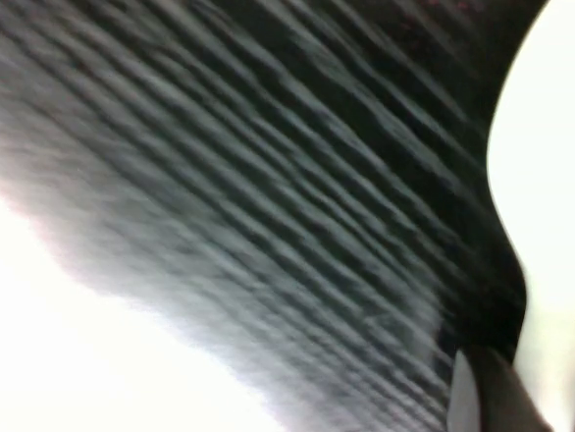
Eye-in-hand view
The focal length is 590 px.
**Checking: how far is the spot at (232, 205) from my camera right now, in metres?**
0.122 m, roughly.

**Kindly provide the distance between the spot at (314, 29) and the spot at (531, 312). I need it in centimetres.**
They're about 6.9 cm apart.

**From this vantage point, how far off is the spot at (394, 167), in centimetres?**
11.8 cm or so.

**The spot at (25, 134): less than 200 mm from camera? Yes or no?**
Yes

